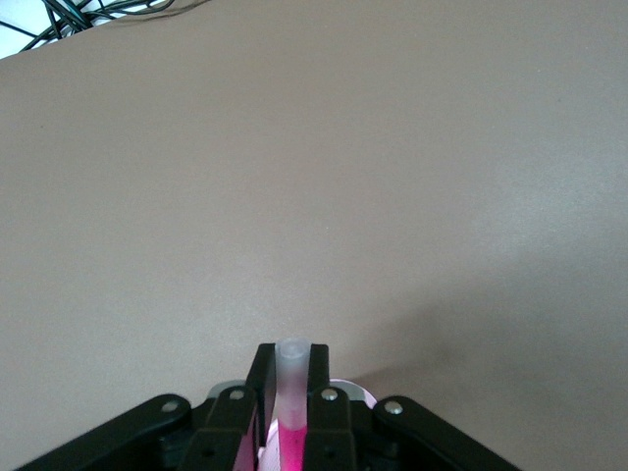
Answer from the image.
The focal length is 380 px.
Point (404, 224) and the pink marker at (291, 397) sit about 21 centimetres from each other.
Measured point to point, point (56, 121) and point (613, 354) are 55 centimetres apart.
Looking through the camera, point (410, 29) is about 36 centimetres away.
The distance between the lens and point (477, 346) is 31 centimetres.
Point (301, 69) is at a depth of 37 centimetres.
